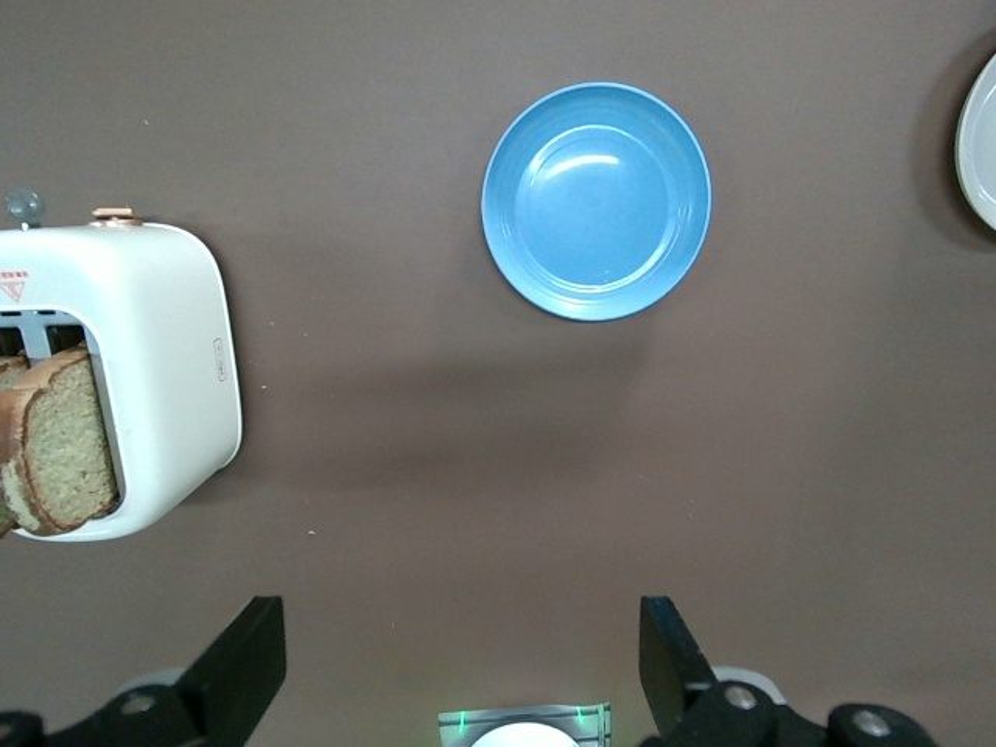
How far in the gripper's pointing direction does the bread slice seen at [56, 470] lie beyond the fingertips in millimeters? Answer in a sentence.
I'd say 208 mm.
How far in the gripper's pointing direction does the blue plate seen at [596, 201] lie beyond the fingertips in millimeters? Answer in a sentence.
I'd say 391 mm.
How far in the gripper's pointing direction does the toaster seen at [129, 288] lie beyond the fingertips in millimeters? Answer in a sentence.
I'd say 254 mm.
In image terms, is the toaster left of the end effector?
Yes
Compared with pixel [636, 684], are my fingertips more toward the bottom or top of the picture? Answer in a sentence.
The fingertips are closer to the top edge than pixel [636, 684].
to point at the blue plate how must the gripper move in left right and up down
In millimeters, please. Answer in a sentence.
Shift it 93 mm to the right and 188 mm up.
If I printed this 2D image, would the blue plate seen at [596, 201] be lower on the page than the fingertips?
No.
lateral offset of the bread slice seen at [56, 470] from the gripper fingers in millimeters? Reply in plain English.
For the bread slice seen at [56, 470]: 269 mm to the left.
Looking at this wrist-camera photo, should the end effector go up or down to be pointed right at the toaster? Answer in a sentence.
Go up.
